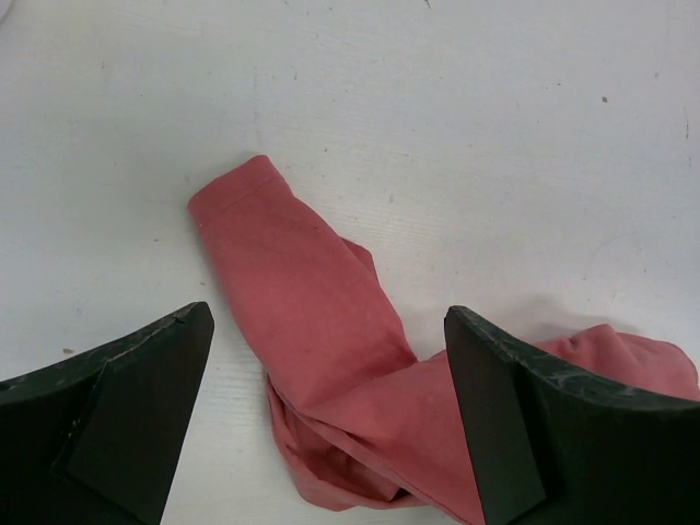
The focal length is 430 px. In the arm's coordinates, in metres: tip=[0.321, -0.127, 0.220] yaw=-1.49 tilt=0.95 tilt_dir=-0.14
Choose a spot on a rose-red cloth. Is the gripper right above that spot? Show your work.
Rose-red cloth: pixel (368, 431)
Where the gripper would land: (267, 296)
Error right in the picture ≈ 0.065 m
Error up in the picture ≈ -0.092 m
Picture right, in the arm's axes = (cos(yaw), sin(yaw)) = (cos(-1.49), sin(-1.49)) = (0.081, -0.997)
Picture up, in the arm's axes = (-sin(yaw), cos(yaw)) = (0.997, 0.081)
Move = error right × picture right + error up × picture up = 0.065 × (0.081, -0.997) + (-0.092) × (0.997, 0.081) = (-0.086, -0.072) m
Target = tip + move = (0.321, -0.127) + (-0.086, -0.072) = (0.235, -0.199) m
Length of the move = √((-0.086)² + (-0.072)²) = 0.112 m
Lined up (within 0.02 m)? 0.112 ≥ 0.02, so no
